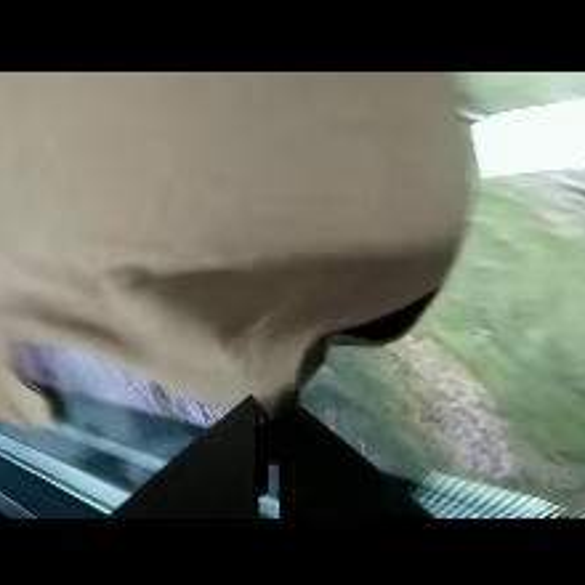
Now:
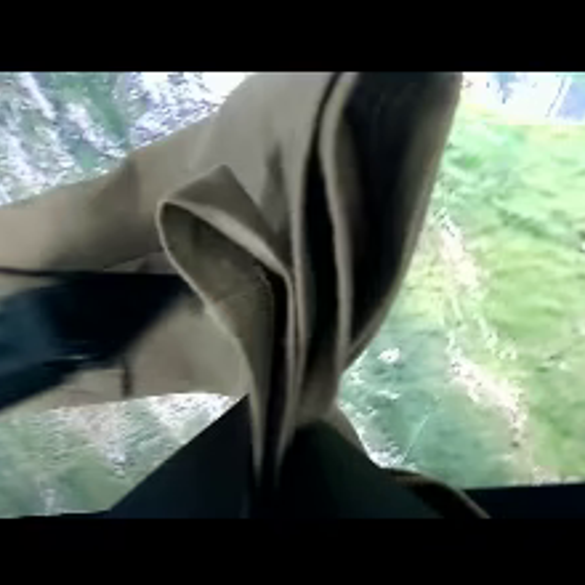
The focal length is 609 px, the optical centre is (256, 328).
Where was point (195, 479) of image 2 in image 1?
on the gripper
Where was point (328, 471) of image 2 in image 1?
on the gripper
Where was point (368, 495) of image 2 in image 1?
on the gripper
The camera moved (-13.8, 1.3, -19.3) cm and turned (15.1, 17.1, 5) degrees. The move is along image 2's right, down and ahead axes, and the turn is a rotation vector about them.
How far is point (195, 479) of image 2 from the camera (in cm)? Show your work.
Same point in image 1: it moves with the camera, so can't triangulate
Depth by eye ≈ 13.2 cm
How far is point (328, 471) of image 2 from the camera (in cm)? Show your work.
Same point in image 1: it moves with the camera, so can't triangulate
Depth by eye ≈ 13.6 cm
